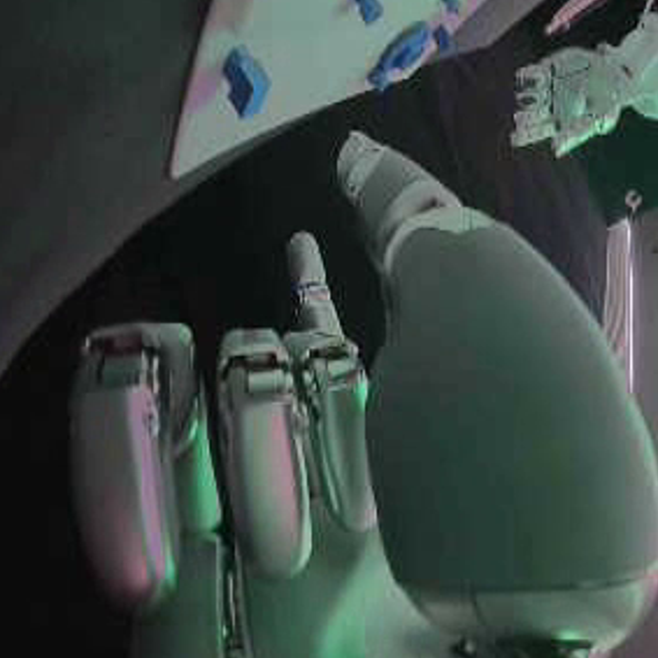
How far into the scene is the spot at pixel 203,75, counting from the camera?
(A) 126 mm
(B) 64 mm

(A)

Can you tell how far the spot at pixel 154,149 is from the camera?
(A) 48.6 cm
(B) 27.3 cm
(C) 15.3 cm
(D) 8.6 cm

(C)

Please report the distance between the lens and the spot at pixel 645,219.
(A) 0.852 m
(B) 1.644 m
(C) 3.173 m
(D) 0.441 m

(B)

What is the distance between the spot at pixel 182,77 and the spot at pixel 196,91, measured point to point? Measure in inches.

0.4 in.

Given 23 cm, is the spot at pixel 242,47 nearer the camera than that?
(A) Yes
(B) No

(A)

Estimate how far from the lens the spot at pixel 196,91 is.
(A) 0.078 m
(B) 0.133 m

(B)

